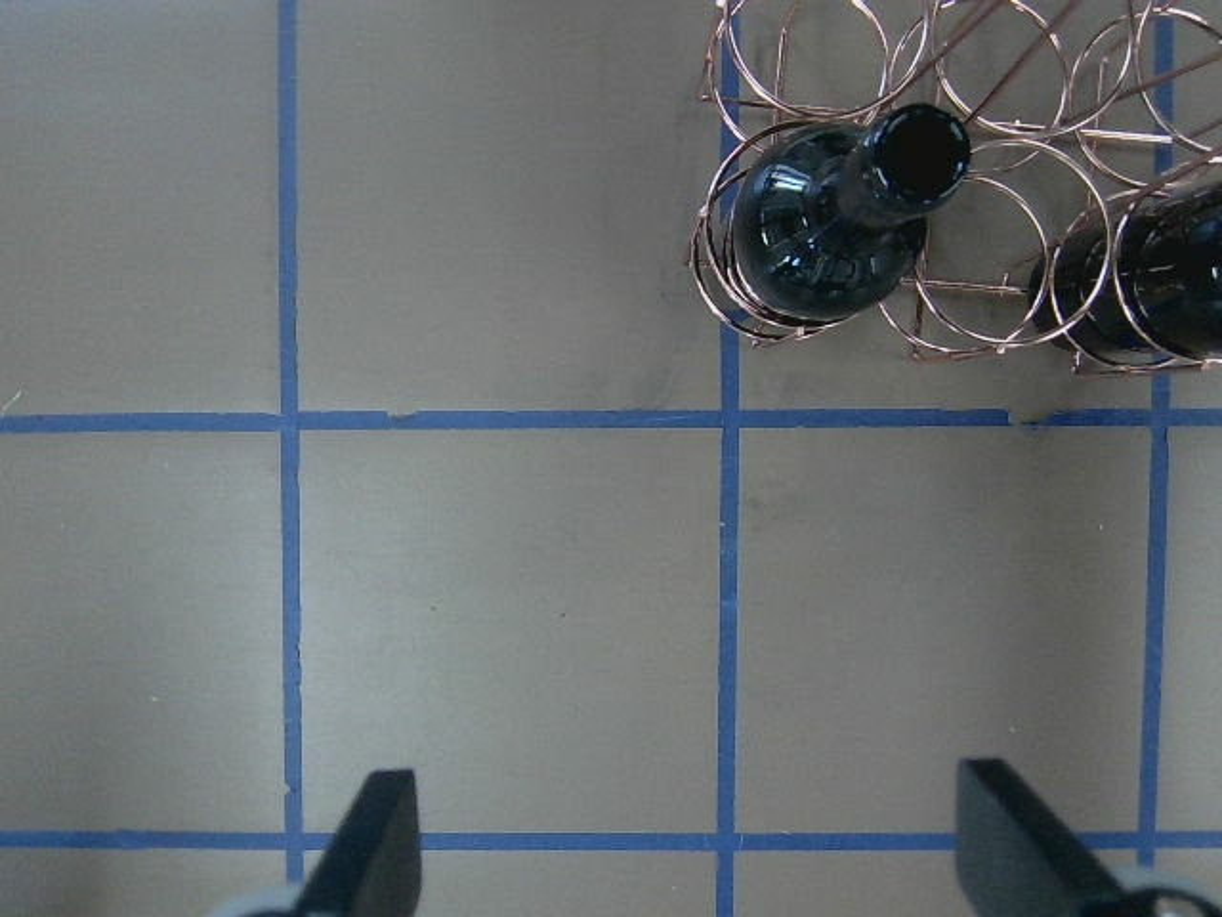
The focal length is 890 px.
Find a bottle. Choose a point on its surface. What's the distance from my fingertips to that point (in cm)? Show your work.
Where the fingertips would meet: at (680, 778), depth ≈ 16.0 cm
Bottle: at (833, 205), depth ≈ 28.6 cm
Forward = object depth - fingertip depth = 28.6 - 16.0 = 12.6 cm
Right of the fingertips ≈ 5.8 cm
Down from the fingertips ≈ -13.9 cm
Distance = √(forward² + right² + down²) = √(12.6² + 5.8² + (-13.9)²) = 19.6 cm
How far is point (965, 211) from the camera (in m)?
0.484
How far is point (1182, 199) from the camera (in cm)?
36.0
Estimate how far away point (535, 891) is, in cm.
50.2
